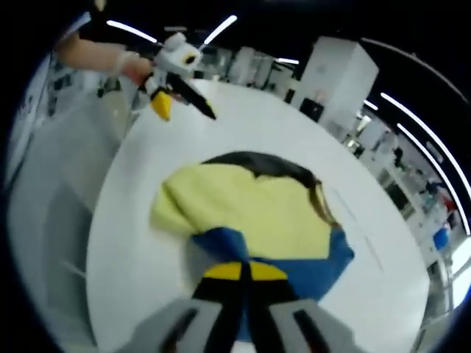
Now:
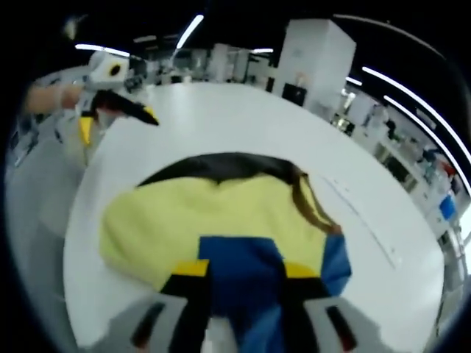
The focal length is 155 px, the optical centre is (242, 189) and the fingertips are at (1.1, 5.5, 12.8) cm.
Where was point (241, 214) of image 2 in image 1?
[274, 202]
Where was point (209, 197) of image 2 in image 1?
[251, 184]
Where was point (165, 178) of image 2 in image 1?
[222, 162]
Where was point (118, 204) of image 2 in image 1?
[180, 174]
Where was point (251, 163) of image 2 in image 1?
[282, 166]
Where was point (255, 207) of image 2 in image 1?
[283, 199]
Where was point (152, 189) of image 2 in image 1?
[212, 168]
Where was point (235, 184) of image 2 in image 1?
[269, 179]
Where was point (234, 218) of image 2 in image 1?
[269, 203]
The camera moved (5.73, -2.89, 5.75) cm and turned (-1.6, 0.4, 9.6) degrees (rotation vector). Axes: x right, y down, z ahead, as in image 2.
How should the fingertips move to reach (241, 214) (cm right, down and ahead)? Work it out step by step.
Match in image 1: (274, 202)
Lens distortion: small
Corrected for the turn = (274, 202) rotated by (1.6, -0.4, -9.6) degrees = (274, 192)
Shift in x = 274 − 241 = 33 px
Pixels from centre = 274 − 242 = 32 px
Depth = (focal length × move right − pixels from centre × move ahead) ÷ shift = (155 × 5.73 − 32 × 5.75) ÷ 33 = (888.15 − 184) ÷ 33 = 704.15 ÷ 33 = 21.3 cm
Right of the camera = (x − centre x) × depth ÷ focal length = (241 − 242) × 21.3 ÷ 155 = -0.1 cm
Down from the camera = (y − centre y) × depth ÷ focal length = (214 − 189) × 21.3 ÷ 155 = 3.4 cm
From the fingertips = (right, down, depth) − fingertips = (-0.1, 3.4, 21.3) − (1.1, 5.5, 12.8) = (-1.2, -2.1, 8.5) cm
Is that point where the fingertips would close? no
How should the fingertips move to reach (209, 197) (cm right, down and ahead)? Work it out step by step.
Match in image 1: (251, 184)
Lens distortion: small
Corrected for the turn = (251, 184) rotated by (1.6, -0.4, -9.6) degrees = (249, 178)
Shift in x = 249 − 209 = 40 px
Pixels from centre = 249 − 242 = 7 px
Depth = (focal length × move right − pixels from centre × move ahead) ÷ shift = (155 × 5.73 − 7 × 5.75) ÷ 40 = (888.15 − 40.25) ÷ 40 = 847.9 ÷ 40 = 21.2 cm
Right of the camera = (x − centre x) × depth ÷ focal length = (209 − 242) × 21.2 ÷ 155 = -4.5 cm
Down from the camera = (y − centre y) × depth ÷ focal length = (197 − 189) × 21.2 ÷ 155 = 1.1 cm
From the fingertips = (right, down, depth) − fingertips = (-4.5, 1.1, 21.2) − (1.1, 5.5, 12.8) = (-5.6, -4.4, 8.4) cm
Is that point where the fingertips would close? no
